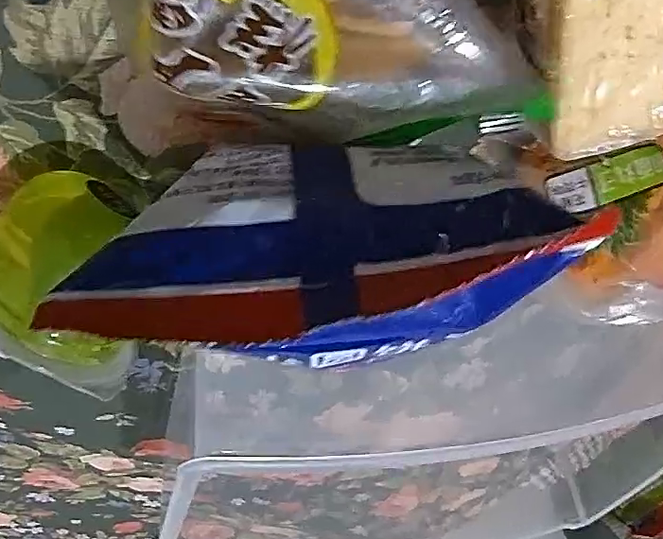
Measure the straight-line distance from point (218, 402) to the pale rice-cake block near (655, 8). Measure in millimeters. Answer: They're about 135 mm apart.
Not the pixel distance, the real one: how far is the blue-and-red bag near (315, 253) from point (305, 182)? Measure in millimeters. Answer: I'd say 16 mm.
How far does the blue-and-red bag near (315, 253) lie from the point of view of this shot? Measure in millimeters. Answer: It's 87 mm away.
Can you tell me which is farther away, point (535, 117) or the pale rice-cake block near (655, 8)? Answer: Point (535, 117) is further.
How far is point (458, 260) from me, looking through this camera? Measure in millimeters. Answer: I'd say 87 mm.
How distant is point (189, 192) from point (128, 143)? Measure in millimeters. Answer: Straight line: 51 mm.
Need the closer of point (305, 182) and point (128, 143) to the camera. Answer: Closer: point (305, 182)
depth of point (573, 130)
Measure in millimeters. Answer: Looks like 119 mm.
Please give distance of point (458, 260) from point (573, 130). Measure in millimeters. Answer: My estimate is 54 mm.
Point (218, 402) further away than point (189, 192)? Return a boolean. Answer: True
